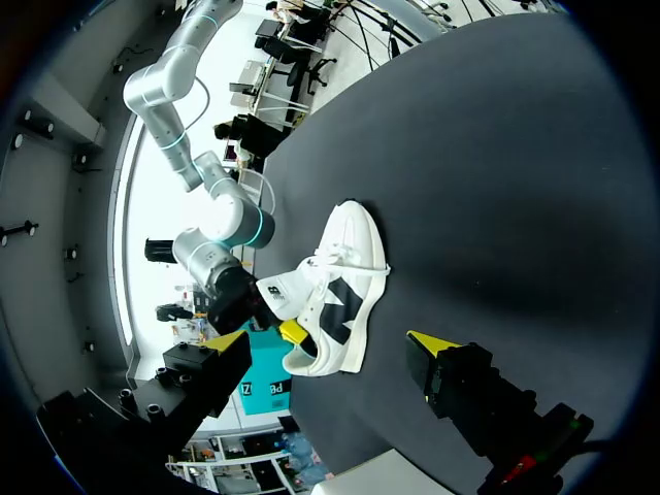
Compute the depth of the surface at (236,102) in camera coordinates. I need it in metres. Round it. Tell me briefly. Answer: The surface at (236,102) sits 2.61 m from the camera.
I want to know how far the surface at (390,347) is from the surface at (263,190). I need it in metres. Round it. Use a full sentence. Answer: The actual distance between the surface at (390,347) and the surface at (263,190) is close to 0.94 m.
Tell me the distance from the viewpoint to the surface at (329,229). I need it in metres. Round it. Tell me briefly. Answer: The depth of the surface at (329,229) is 0.32 m.
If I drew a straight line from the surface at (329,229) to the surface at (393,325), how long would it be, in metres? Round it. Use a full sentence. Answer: The estimated distance from the surface at (393,325) to the surface at (329,229) is 0.17 m.
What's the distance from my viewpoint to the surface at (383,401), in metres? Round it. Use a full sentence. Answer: From where the picture was taken, the surface at (383,401) is about 0.28 m away.
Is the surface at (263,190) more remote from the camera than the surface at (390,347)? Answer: Yes.
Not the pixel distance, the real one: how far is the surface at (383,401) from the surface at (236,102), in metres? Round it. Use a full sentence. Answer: The distance from the surface at (383,401) to the surface at (236,102) is 3.82 m.
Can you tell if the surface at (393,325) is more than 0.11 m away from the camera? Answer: Yes.
